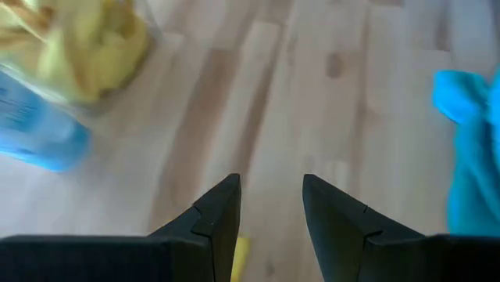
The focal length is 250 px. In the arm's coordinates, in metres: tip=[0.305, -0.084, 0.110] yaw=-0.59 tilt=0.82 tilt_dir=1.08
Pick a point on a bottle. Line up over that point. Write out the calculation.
Bottle: pixel (44, 138)
Where the gripper would land: (279, 228)
Gap right in the picture ≈ -0.207 m
Gap up in the picture ≈ 0.074 m
Picture right, in the arm's axes = (cos(yaw), sin(yaw)) = (cos(-0.59), sin(-0.59)) = (0.831, -0.556)
Picture up, in the arm's axes = (-sin(yaw), cos(yaw)) = (0.556, 0.831)
Move = gap right × picture right + gap up × picture up = -0.207 × (0.831, -0.556) + 0.074 × (0.556, 0.831) = (-0.131, 0.177) m
Target = tip + move = (0.305, -0.084) + (-0.131, 0.177) = (0.174, 0.093) m
Distance to move = √((-0.131)² + 0.177²) = 0.220 m
Lined up already (within 0.02 m)? 0.220 ≥ 0.02, so no
